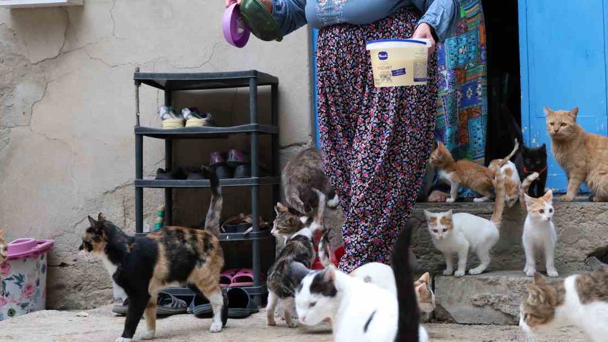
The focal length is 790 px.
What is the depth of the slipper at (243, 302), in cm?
439.8
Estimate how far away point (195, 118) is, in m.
4.676
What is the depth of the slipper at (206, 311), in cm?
427.0
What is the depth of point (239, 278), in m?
4.535
